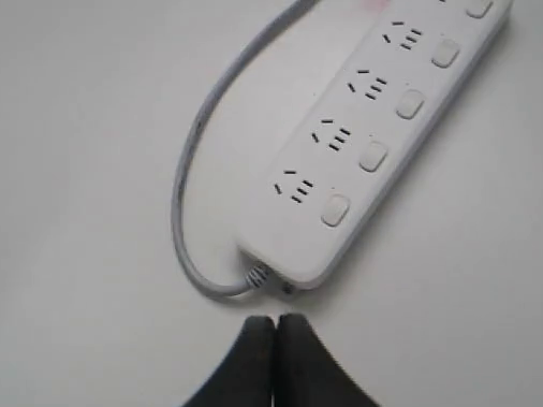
### What do the fingertips have to move, sideways, up/down and forward/back, to reach the power strip?
right by 47 millimeters, up by 4 millimeters, forward by 231 millimeters

